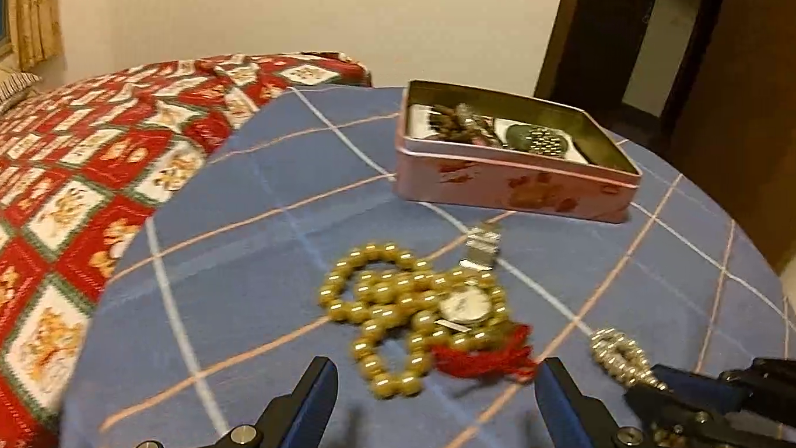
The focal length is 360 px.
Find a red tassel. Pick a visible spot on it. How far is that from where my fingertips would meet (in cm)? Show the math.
Where the fingertips would meet: pixel (433, 363), depth ≈ 13.1 cm
Red tassel: pixel (513, 360), depth ≈ 16.4 cm
Ahead = object depth − fingertip depth = 16.4 − 13.1 = 3.3 cm
Right of the fingertips ≈ 3.8 cm
Down from the fingertips ≈ 0.8 cm
Total distance = √(ahead² + right² + down²) = √(3.3² + 3.8² + 0.8²) = 5.1 cm
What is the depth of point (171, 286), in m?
0.159
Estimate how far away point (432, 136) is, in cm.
31.3
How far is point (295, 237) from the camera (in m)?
0.210
